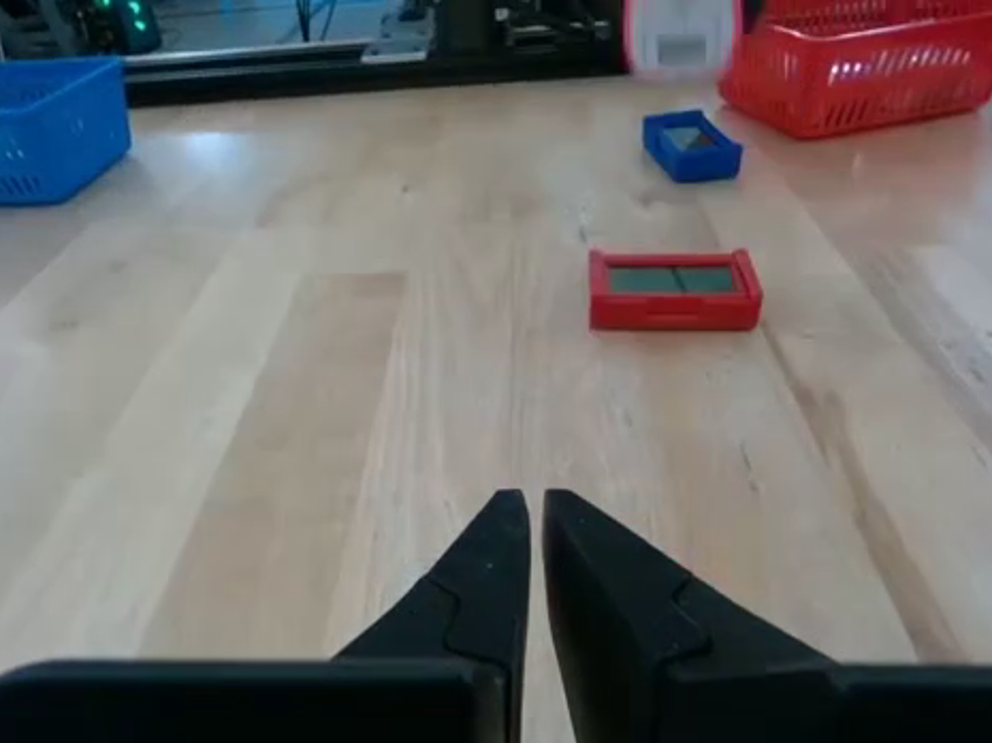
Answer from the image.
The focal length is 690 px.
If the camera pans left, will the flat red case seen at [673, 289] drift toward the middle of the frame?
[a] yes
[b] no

[b]

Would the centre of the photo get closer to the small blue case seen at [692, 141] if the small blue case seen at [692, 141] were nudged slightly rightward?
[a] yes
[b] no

[b]

